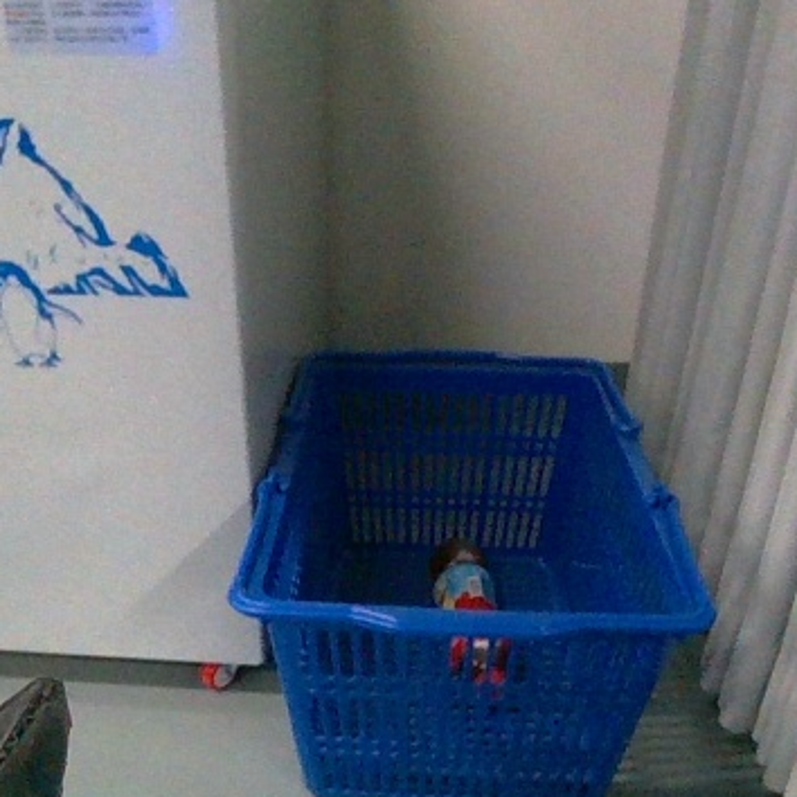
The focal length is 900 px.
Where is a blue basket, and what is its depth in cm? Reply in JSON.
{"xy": [512, 455], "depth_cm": 99.8}
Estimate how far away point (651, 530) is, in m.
0.702
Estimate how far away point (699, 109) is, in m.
0.848
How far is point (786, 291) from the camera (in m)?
0.721
